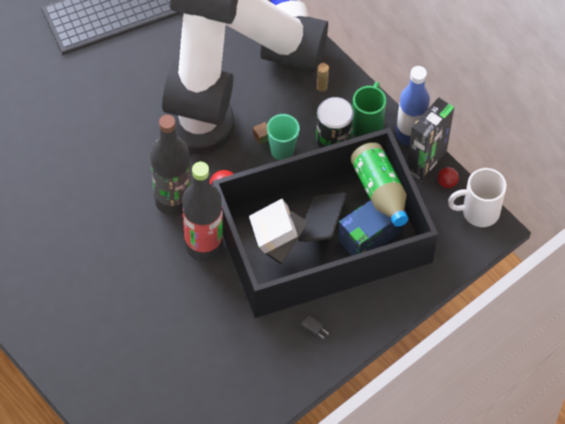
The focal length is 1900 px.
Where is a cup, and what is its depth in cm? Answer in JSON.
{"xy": [282, 135], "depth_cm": 393.9}
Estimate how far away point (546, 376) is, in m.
3.979
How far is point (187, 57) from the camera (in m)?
3.769
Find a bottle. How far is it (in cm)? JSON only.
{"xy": [169, 168], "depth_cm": 370.9}
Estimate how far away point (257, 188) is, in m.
3.845
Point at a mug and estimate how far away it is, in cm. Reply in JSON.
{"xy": [482, 197], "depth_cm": 389.8}
